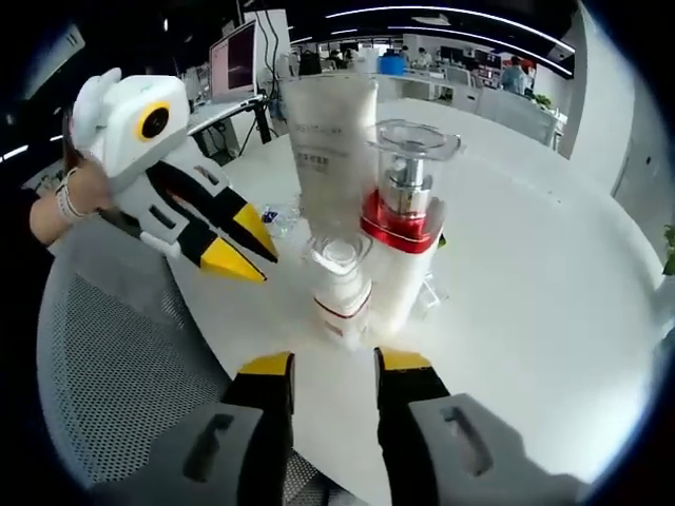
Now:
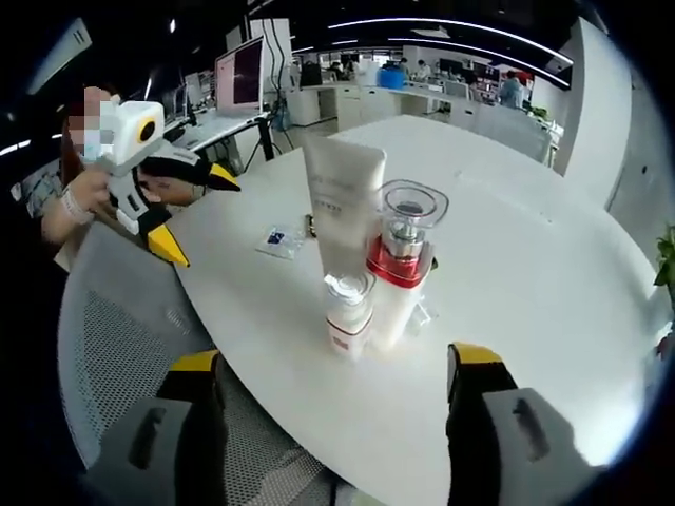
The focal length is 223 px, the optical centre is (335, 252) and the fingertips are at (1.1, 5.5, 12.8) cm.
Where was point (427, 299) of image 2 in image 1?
[435, 278]
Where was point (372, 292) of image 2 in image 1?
[368, 260]
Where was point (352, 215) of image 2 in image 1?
[342, 167]
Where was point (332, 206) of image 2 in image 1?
[317, 158]
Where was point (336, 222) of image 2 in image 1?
[323, 179]
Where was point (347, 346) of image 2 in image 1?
[341, 332]
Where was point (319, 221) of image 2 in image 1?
[303, 181]
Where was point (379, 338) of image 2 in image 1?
[379, 322]
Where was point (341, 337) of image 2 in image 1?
[333, 321]
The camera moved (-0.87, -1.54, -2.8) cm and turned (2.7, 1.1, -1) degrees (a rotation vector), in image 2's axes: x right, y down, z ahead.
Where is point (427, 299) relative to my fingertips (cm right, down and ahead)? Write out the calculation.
In image 1: (435, 278)
Lens distortion: small
Without the rotation = (435, 278) rotated by (-2.7, -1.1, 1) degrees = (430, 290)
Disparity in y = 290 − 299 = -9 px, too small to triangulate
Depth by eye ≈ 24.6 cm
Right of the camera ≈ 11.0 cm
Down from the camera ≈ 5.7 cm
From the fingertips = (right, down, depth) − fingertips = (11.0, 5.7, 24.6) − (1.1, 5.5, 12.8) = (9.9, 0.2, 11.8) cm
Between the fingers? no
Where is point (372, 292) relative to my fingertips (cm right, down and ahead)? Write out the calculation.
In image 1: (368, 260)
Lens distortion: small
Without the rotation = (368, 260) rotated by (-2.7, -1.1, 1) degrees = (363, 271)
Disparity in y = 271 − 292 = -21 px
Pixels from centre = 271 − 252 = 19 px
Depth = (focal length × move down − pixels from centre × move ahead) ÷ disparity = (223 × (-1.54) − 19 × (-2.8)) ÷ (-21) = (-343.42 − (-53.2)) ÷ (-21) = -290.22 ÷ (-21) = 13.8 cm
Right of the camera ≈ 2.4 cm
Down from the camera ≈ 2.6 cm
From the fingertips = (right, down, depth) − fingertips = (2.4, 2.6, 13.8) − (1.1, 5.5, 12.8) = (1.3, -2.9, 1.0) cm
Between the fingers? no
